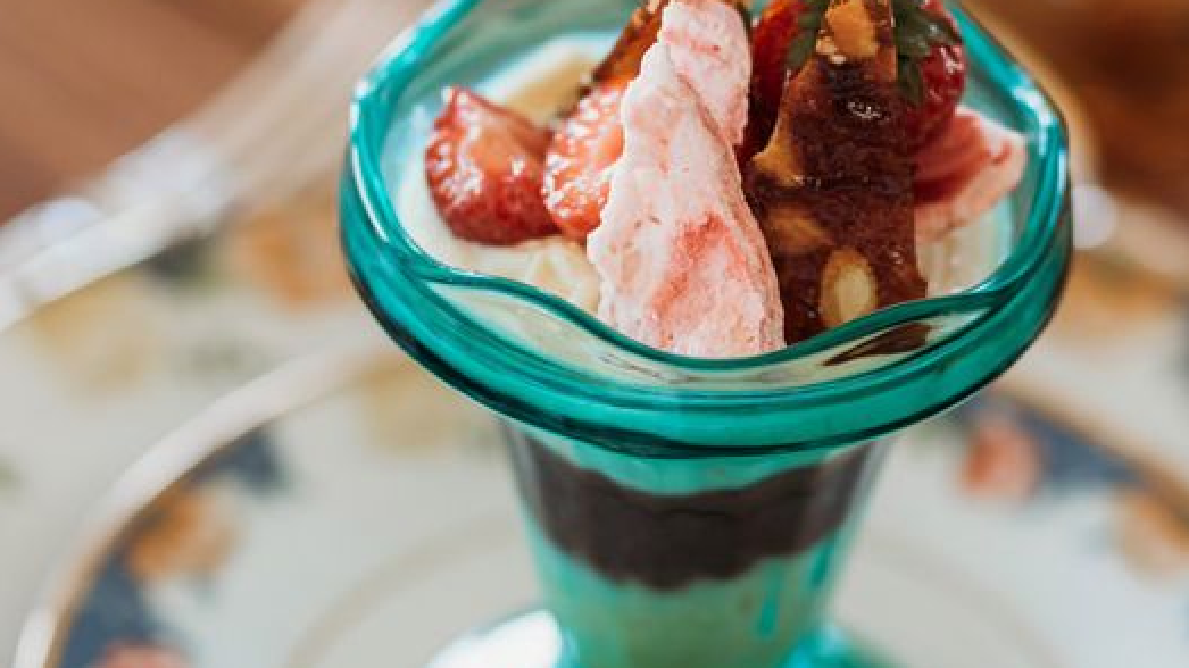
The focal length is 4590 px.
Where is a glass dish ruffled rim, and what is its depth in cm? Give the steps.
Pixel: (689, 380)
Endpoints: (348, 237), (1044, 319)
Size in pixels = sqrt((1044 - 348)**2 + (319 - 237)**2) = 701 px
Physical size ~ 9.1 cm
Distance = focal length * physical size / size in pixels = 4590 * 9.1 / 701 = 59.6 cm
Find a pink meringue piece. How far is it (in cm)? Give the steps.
Pixel: (683, 216)
Endpoints: (674, 3), (696, 353)
Size in pixels = sqrt((696 - 674)**2 + (353 - 3)**2) = 351 px
Physical size ~ 4.5 cm
Distance = focal length * physical size / size in pixels = 4590 * 4.5 / 351 = 58.8 cm
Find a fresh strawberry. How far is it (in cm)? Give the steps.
Pixel: (912, 51)
Endpoints: (751, 39), (967, 62)
Size in pixels = sqrt((967 - 751)**2 + (62 - 39)**2) = 217 px
Physical size ~ 2.9 cm
Distance = focal length * physical size / size in pixels = 4590 * 2.9 / 217 = 61.3 cm
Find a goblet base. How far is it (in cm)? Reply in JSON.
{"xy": [1149, 21], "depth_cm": 88.3}
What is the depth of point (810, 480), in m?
0.629
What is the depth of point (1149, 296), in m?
0.755
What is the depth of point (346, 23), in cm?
84.4
